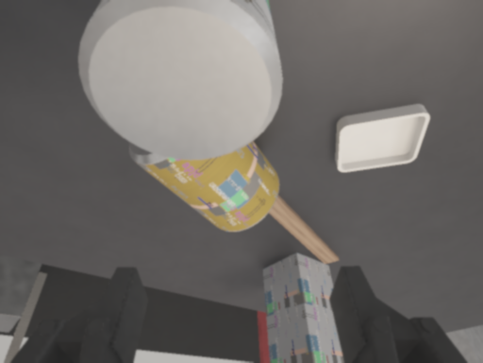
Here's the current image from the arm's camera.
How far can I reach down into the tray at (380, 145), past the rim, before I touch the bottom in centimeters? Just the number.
0.9
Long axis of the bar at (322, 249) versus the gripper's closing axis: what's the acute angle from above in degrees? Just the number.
57
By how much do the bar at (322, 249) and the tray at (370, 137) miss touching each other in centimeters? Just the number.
7.3
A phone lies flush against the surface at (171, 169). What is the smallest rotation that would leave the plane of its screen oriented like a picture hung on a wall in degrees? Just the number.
86
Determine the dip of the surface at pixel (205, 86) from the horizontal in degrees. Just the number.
0
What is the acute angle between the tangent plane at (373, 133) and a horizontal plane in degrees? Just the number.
0
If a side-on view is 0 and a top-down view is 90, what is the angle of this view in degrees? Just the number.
39
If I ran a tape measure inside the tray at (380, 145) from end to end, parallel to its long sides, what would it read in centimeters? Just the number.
6.6
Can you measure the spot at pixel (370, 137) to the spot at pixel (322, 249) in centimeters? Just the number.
21.4
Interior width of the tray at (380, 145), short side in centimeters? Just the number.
5.5
